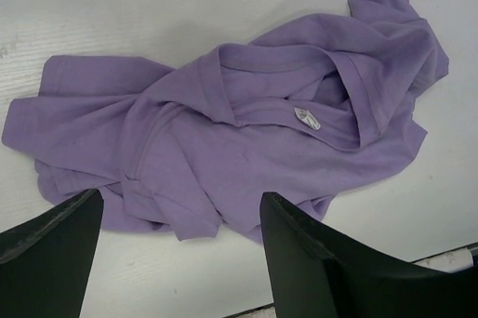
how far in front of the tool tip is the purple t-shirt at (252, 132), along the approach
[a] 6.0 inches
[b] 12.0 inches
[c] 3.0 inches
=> [a] 6.0 inches
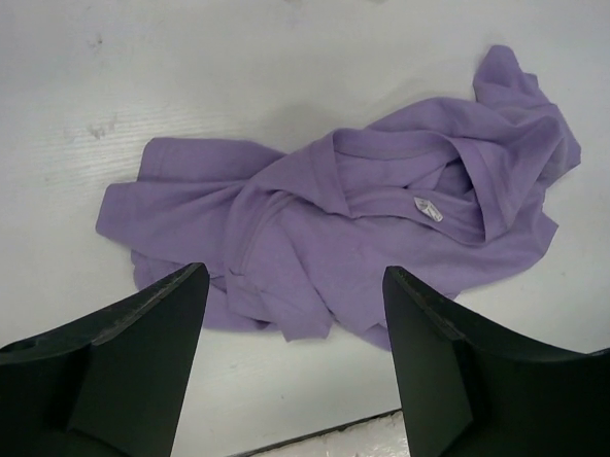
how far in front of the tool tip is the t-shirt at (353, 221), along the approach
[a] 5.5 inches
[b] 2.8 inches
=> [a] 5.5 inches
